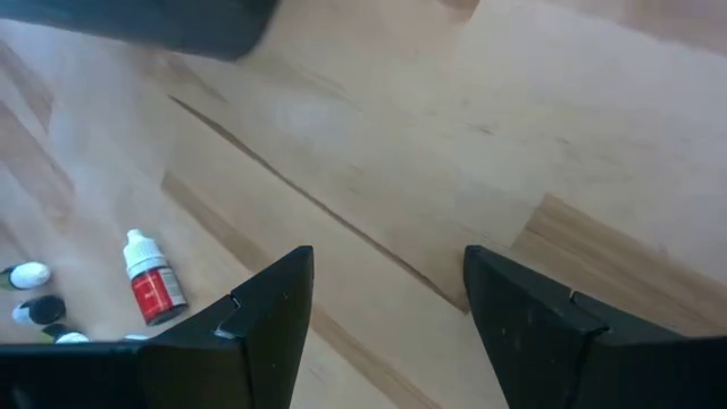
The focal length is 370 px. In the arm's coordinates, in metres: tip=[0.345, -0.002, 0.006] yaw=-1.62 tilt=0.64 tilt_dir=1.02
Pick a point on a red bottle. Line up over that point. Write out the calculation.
Red bottle: at (149, 285)
Where the gripper would land: (417, 257)
Gap right in the picture ~ -0.127 m
Gap up in the picture ~ -0.025 m
Picture right, in the arm's axes = (cos(yaw), sin(yaw)) = (cos(-1.62), sin(-1.62)) = (-0.049, -0.999)
Picture up, in the arm's axes = (-sin(yaw), cos(yaw)) = (0.999, -0.049)
Move = gap right * picture right + gap up * picture up = -0.127 * (-0.049, -0.999) + (-0.025) * (0.999, -0.049) = (-0.019, 0.128) m
Target = tip + move = (0.345, -0.002) + (-0.019, 0.128) = (0.326, 0.126) m
Distance to move = sqrt((-0.019)**2 + 0.128**2) = 0.129 m
Lined up before the move (within 0.02 m)? 0.129 >= 0.02, so no
